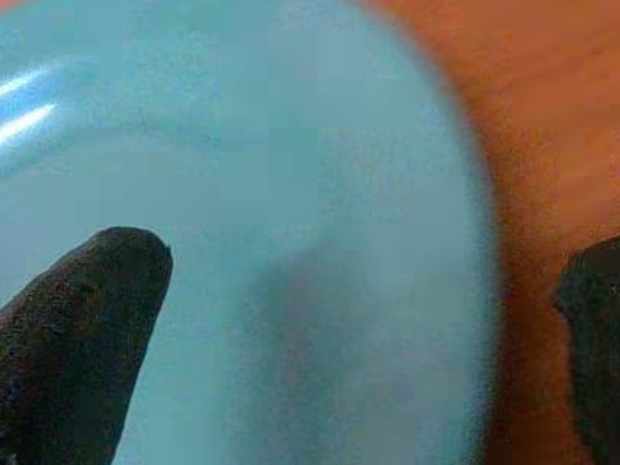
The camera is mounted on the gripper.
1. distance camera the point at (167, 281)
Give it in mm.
about 102mm
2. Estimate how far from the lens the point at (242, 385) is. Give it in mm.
about 120mm
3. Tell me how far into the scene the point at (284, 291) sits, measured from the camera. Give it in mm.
about 129mm
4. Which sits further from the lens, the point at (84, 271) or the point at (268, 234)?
the point at (268, 234)
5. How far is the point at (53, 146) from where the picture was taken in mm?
about 196mm
